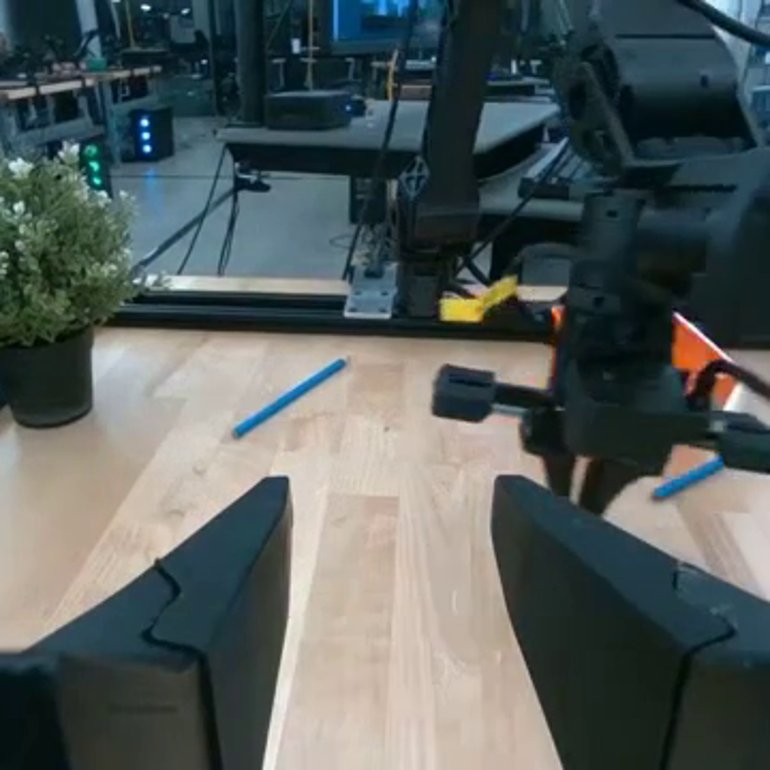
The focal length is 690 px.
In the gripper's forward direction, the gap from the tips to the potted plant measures 368 millimeters.
